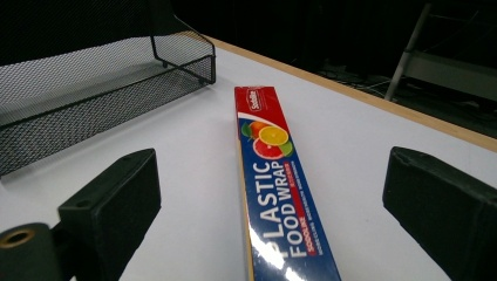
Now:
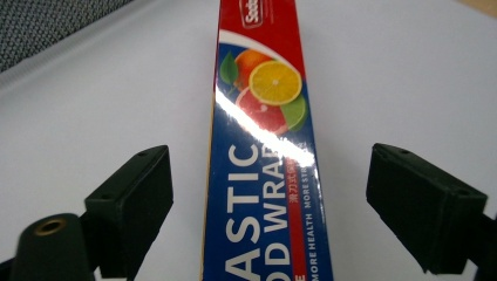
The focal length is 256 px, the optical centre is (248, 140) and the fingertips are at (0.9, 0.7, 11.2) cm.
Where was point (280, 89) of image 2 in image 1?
[277, 138]
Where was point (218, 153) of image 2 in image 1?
[247, 166]
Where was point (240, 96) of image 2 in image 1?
[255, 142]
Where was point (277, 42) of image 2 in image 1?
[271, 118]
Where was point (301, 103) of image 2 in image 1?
[289, 144]
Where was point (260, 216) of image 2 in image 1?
[276, 193]
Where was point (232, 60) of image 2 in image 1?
[247, 125]
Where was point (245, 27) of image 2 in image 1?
[252, 111]
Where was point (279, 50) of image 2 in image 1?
[273, 121]
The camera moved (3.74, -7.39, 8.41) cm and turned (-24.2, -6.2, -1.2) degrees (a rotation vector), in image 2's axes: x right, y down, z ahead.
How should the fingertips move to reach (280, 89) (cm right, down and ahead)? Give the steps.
Same point in image 1: (277, 138)
Lens distortion: small
With the camera's turn undone = (277, 138) rotated by (24.2, 6.2, 1.2) degrees = (312, 22)
Disparity in y = 22 - 89 = -67 px
Pixels from centre = 22 - 140 = -118 px
Depth = (focal length * move down - pixels from centre * move ahead) / disparity = (256 * (-7.39) - (-118) * 8.41) / (-67) = (-1891.84 - (-992.38)) / (-67) = -899.46 / (-67) = 13.4 cm
Right of the camera = (x - centre x) * depth / focal length = (280 - 248) * 13.4 / 256 = 1.7 cm
Down from the camera = (y - centre y) * depth / focal length = (89 - 140) * 13.4 / 256 = -2.7 cm
From the fingertips = (right, down, depth) - fingertips = (1.7, -2.7, 13.4) - (0.9, 0.7, 11.2) = (0.8, -3.4, 2.2) cm
If I closed now, would that point be between the fingertips? no
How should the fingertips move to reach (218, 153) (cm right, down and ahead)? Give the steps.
Same point in image 1: (247, 166)
Lens distortion: small
With the camera's turn undone = (247, 166) rotated by (24.2, 6.2, 1.2) degrees = (276, 55)
Disparity in y = 55 - 153 = -98 px
Pixels from centre = 55 - 140 = -85 px
Depth = (focal length * move down - pixels from centre * move ahead) / disparity = (256 * (-7.39) - (-85) * 8.41) / (-98) = (-1891.84 - (-714.85)) / (-98) = -1176.99 / (-98) = 12.0 cm
Right of the camera = (x - centre x) * depth / focal length = (218 - 248) * 12.0 / 256 = -1.4 cm
Down from the camera = (y - centre y) * depth / focal length = (153 - 140) * 12.0 / 256 = 0.6 cm
From the fingertips = (right, down, depth) - fingertips = (-1.4, 0.6, 12.0) - (0.9, 0.7, 11.2) = (-2.3, -0.1, 0.8) cm
If I closed now, would that point be between the fingertips? maybe
